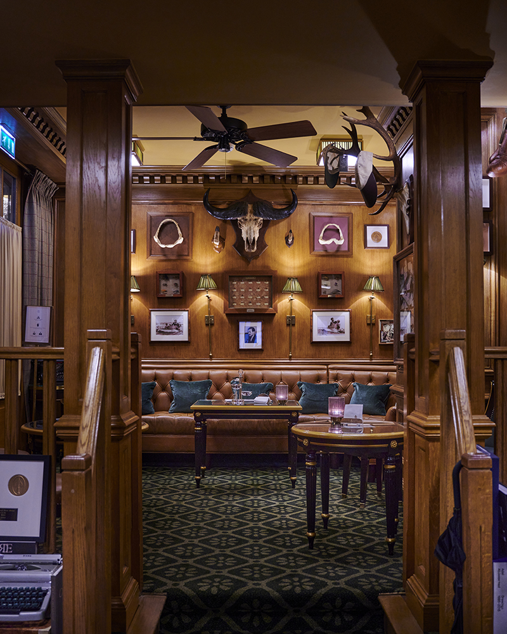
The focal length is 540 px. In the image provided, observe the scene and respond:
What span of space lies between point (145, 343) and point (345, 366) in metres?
2.78

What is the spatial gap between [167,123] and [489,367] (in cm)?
419

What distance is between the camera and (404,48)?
9.07 ft

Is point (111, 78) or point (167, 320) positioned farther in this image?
point (167, 320)

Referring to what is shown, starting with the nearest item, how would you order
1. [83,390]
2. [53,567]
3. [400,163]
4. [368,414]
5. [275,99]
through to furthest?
[53,567] < [83,390] < [275,99] < [400,163] < [368,414]

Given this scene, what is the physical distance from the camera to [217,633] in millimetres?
2838

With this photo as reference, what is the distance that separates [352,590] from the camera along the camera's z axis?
9.85 feet

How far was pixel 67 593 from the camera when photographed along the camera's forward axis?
6.30ft

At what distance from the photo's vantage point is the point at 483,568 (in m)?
1.90

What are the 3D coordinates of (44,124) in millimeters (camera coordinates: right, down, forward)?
(-2113, -1947, 5465)

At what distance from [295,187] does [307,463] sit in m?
4.71

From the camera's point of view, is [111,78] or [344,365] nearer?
[111,78]

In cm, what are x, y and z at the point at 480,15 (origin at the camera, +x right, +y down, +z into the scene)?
(105, -139, 250)

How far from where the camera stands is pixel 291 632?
2.84 metres

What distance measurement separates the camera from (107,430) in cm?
234

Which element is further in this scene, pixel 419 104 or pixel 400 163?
pixel 400 163

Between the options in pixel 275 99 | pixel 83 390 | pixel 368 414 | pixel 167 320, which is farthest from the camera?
pixel 167 320

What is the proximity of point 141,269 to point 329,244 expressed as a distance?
2.66 m

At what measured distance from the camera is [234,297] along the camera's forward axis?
7.50 m

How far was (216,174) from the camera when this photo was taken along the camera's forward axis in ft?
24.5

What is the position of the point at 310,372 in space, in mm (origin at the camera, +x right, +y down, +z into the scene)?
(768, 742, 7227)

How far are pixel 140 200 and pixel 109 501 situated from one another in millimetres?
5885

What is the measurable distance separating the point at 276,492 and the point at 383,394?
6.37 ft
